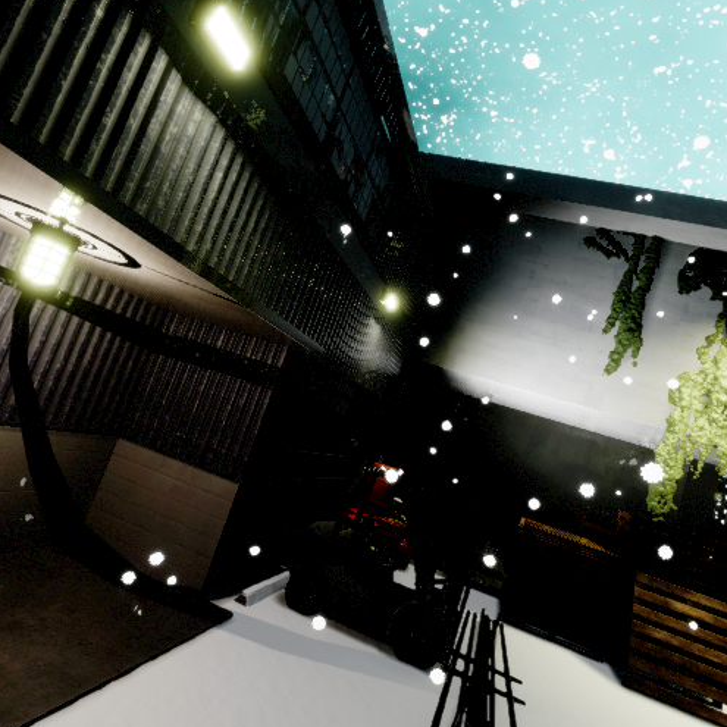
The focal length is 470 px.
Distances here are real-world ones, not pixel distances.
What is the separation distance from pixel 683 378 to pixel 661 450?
1.93 metres

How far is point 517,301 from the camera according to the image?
12.9m

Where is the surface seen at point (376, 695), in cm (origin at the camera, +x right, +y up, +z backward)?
(16, -365, -502)

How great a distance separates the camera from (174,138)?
3878 mm

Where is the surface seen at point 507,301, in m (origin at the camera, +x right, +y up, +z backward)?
(4.09, 1.72, -13.01)

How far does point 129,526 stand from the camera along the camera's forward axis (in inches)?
255

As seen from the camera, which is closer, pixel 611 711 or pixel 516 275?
pixel 611 711

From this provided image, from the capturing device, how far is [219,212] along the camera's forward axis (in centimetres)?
455

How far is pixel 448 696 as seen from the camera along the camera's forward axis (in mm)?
5446

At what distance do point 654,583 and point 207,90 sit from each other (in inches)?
397

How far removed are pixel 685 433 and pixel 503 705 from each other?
8569 mm

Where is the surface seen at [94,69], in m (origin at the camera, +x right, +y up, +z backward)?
(-1.68, 1.85, -3.19)

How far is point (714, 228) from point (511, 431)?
325 inches

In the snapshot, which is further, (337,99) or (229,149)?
(337,99)

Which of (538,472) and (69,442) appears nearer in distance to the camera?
(69,442)

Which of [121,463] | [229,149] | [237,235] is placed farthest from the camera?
[121,463]

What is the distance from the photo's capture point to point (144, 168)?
3705 mm

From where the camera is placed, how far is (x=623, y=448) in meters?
14.8

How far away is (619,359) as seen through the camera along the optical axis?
1176 centimetres

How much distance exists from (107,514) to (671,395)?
1224 centimetres

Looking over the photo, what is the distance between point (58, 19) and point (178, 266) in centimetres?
151

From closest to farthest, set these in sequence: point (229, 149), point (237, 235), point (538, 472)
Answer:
point (229, 149)
point (237, 235)
point (538, 472)

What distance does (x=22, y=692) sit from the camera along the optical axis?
3640 mm
